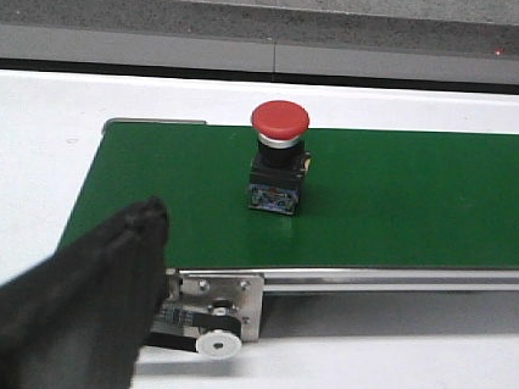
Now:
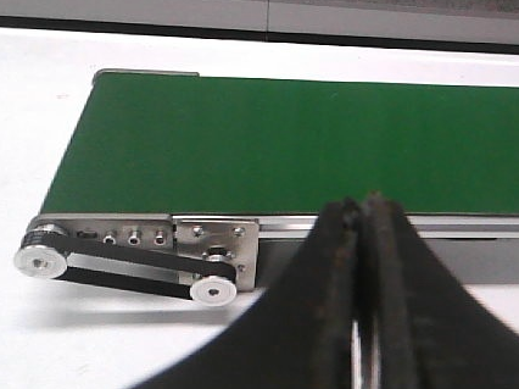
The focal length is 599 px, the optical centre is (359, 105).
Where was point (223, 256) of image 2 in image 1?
[228, 309]
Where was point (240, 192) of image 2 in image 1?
[246, 245]
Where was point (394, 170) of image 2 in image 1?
[397, 221]
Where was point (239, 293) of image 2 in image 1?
[243, 344]
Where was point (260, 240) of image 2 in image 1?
[264, 293]
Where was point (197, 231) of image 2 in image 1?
[203, 285]
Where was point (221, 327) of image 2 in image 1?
[225, 380]
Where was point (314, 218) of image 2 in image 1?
[317, 271]
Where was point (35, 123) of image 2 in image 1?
[47, 168]
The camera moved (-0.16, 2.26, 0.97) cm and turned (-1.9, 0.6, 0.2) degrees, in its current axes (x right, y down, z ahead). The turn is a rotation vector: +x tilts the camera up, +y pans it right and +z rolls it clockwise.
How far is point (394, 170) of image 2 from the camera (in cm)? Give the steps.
Match in image 1: (397, 221)
Lens distortion: small
Corrected for the turn = (397, 221) rotated by (1.9, -0.6, -0.2) degrees = (391, 200)
Shift in y = 200 - 170 = 30 px
Pixels from centre = 200 - 105 = 95 px
Depth = (focal length · move down - pixels from centre · move ahead) / shift = (599 · 2.26 - 95 · 0.97) / 30 = (1353.74 - 92.15) / 30 = 1261.59 / 30 = 42.1 cm
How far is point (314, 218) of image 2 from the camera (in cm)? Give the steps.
Match in image 1: (317, 271)
Lens distortion: small
Corrected for the turn = (317, 271) rotated by (1.9, -0.6, -0.2) degrees = (312, 250)
Shift in y = 250 - 218 = 32 px
Pixels from centre = 250 - 105 = 145 px
Depth = (focal length · move down - pixels from centre · move ahead) / shift = (599 · 2.26 - 145 · 0.97) / 32 = (1353.74 - 140.65) / 32 = 1213.09 / 32 = 37.9 cm
